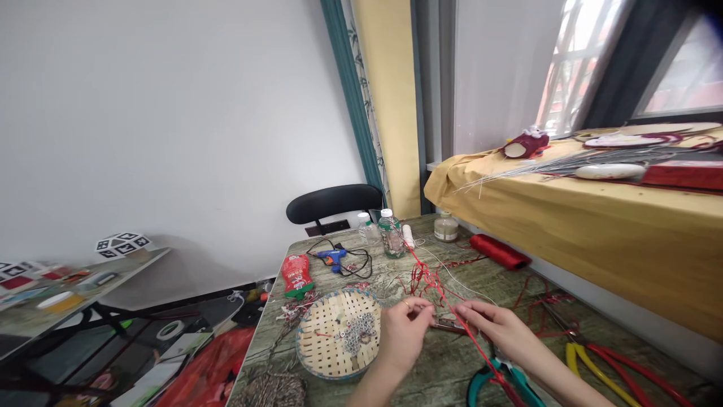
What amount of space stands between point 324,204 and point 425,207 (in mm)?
467

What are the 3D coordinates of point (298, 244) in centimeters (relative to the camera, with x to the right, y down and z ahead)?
(-26.8, 23.2, 75.8)

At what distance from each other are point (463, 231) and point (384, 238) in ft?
1.057

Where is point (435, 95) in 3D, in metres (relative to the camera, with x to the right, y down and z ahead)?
(0.226, -0.444, 0.547)

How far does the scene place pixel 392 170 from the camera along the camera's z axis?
2.139ft

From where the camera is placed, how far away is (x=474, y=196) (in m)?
0.466

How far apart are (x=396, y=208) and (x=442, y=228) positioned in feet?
0.787

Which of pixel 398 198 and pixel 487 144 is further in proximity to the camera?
pixel 398 198

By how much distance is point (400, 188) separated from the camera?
70.6 cm

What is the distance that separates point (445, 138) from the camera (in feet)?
1.855

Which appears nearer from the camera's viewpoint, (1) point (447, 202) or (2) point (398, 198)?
(1) point (447, 202)

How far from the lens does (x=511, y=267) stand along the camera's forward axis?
0.445 metres

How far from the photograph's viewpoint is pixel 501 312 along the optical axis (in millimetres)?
250

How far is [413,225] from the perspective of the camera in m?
0.756

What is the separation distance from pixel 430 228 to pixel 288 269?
54.7 centimetres

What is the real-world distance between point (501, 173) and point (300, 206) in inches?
29.30

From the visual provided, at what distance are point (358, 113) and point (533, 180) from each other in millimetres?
613

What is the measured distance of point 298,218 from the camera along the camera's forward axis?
0.852m

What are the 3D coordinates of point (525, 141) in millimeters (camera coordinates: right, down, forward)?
(430, -218, 468)

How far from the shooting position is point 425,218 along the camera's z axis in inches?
31.53
